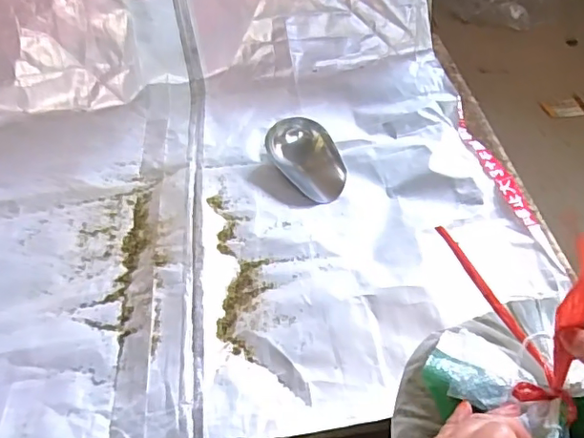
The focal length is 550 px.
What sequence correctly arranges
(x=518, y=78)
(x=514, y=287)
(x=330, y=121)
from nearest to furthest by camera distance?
(x=514, y=287), (x=330, y=121), (x=518, y=78)

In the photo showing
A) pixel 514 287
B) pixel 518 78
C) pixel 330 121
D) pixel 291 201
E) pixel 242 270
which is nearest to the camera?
pixel 514 287

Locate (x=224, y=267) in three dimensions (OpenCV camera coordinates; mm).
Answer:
(-96, 70, 804)

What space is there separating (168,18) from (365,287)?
65.9cm

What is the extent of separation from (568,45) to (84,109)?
4.435 ft

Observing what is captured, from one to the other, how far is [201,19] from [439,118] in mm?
496

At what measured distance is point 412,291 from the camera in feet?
2.39

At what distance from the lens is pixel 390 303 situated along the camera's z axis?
0.72 m

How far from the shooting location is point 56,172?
102.2 centimetres

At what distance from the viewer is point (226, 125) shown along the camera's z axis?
41.72 inches

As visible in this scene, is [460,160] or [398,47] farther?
[398,47]

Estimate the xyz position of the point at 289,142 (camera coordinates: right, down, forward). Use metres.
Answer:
(-0.003, -0.133, 0.959)

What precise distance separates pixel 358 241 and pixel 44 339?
0.45 metres

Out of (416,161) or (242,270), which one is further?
(416,161)

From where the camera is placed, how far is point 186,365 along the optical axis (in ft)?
2.25

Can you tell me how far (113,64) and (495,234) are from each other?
800mm

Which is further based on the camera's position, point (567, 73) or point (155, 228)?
point (567, 73)

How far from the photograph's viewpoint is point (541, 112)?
4.400 feet

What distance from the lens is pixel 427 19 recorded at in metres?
1.11

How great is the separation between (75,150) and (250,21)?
16.89 inches

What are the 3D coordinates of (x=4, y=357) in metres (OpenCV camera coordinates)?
(-0.379, 0.182, 0.751)

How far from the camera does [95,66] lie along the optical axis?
1.11m

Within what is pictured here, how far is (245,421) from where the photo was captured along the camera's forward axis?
633 mm
